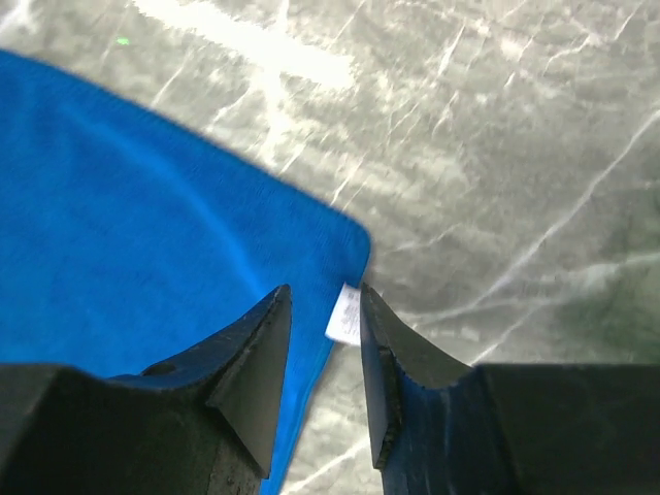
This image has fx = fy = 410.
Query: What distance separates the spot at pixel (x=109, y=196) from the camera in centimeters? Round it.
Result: Maybe 19 cm.
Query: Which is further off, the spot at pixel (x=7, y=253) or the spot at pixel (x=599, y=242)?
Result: That would be the spot at pixel (x=7, y=253).
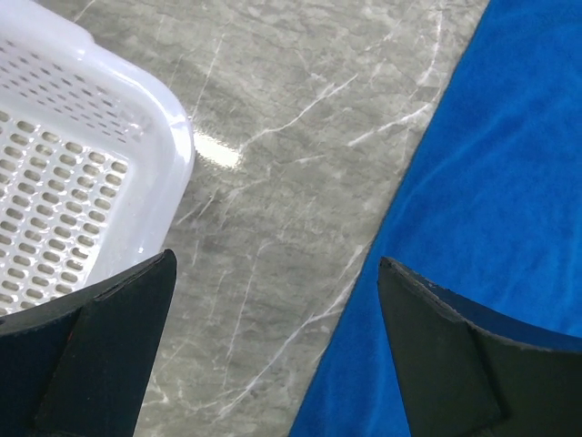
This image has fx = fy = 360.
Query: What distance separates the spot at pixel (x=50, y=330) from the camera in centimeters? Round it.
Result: Maybe 7 cm.
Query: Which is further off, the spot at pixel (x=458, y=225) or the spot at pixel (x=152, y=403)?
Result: That would be the spot at pixel (x=458, y=225).
